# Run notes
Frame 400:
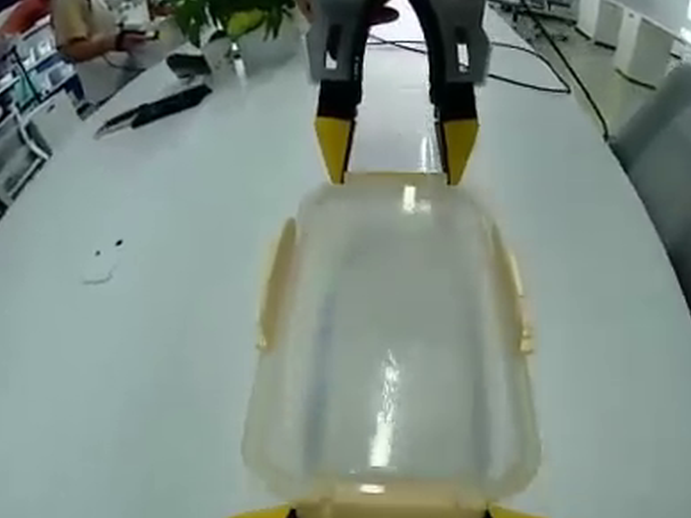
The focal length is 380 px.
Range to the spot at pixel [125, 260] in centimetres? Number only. 36.5
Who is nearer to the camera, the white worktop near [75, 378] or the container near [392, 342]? container
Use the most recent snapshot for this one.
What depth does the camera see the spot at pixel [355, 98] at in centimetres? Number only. 19.8
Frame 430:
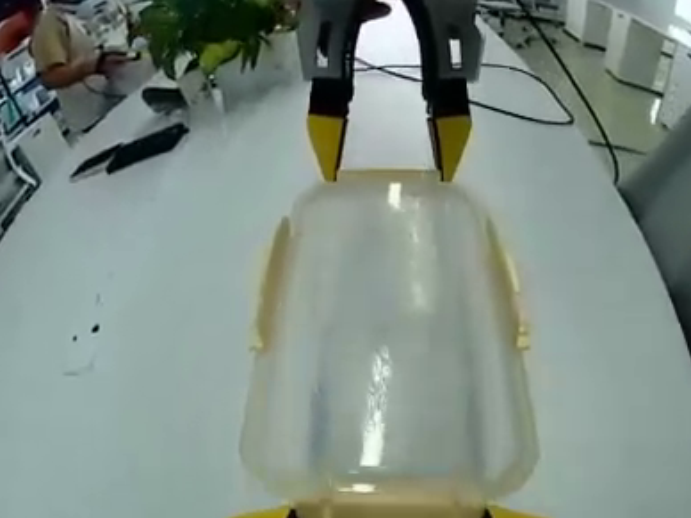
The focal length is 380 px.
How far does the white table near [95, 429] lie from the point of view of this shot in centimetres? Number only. 26.4
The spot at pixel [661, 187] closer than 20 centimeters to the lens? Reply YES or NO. NO
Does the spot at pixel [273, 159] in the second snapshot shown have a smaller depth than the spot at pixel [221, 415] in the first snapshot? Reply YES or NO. NO
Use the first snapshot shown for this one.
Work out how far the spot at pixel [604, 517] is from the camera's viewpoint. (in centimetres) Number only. 14.5
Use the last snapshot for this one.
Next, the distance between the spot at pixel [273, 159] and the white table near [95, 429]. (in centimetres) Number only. 37.7
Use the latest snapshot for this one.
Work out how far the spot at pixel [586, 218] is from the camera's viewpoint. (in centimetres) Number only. 33.7
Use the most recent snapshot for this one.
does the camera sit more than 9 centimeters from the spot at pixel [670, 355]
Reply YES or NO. YES
